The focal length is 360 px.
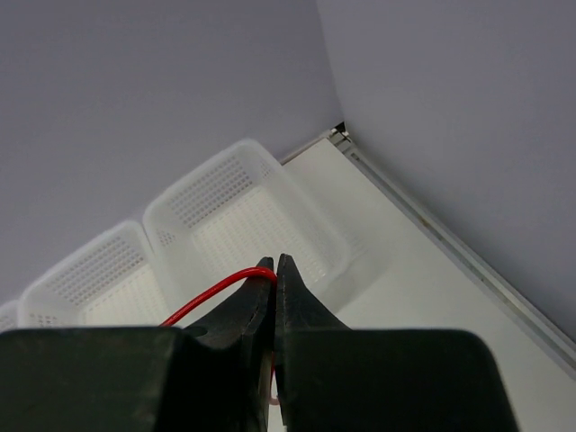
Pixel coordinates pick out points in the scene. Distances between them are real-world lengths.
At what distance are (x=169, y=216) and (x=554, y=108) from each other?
608mm

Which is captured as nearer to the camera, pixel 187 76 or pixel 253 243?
pixel 187 76

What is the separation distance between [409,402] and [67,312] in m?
0.82

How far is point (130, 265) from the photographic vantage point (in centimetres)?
72.2

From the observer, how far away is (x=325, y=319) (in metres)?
0.08

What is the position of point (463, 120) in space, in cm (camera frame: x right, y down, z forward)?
(21.6, -12.2, 43.8)

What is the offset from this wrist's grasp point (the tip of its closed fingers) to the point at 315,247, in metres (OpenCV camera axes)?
(0.051, 0.034, 0.492)

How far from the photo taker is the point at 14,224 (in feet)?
1.88

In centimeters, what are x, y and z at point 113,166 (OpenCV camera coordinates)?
(-29.7, -8.7, 59.6)

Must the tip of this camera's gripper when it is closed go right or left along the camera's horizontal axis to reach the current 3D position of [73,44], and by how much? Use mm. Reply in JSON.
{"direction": "left", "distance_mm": 275}

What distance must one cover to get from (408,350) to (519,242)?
0.54m

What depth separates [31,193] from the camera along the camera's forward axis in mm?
553

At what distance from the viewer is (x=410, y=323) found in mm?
537

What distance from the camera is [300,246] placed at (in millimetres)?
656

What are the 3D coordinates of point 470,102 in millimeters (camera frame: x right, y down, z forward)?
(209, -135, 408)

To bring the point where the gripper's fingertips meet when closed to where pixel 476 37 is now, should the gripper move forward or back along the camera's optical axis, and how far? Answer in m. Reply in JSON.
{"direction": "forward", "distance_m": 0.199}

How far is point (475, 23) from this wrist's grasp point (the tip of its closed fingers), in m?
0.34

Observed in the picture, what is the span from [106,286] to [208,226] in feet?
0.78

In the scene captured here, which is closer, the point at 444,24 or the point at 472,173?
the point at 444,24

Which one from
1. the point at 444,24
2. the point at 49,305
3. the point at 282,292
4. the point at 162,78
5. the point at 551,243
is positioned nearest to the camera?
the point at 282,292

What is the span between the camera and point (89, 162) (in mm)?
568

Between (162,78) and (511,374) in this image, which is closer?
(511,374)

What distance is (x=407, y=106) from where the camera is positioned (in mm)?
530

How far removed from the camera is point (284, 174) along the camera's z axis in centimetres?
62.2

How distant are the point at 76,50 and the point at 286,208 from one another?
414mm

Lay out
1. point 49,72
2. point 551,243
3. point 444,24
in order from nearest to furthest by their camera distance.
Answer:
point 444,24
point 551,243
point 49,72

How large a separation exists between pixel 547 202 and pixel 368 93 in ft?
1.08
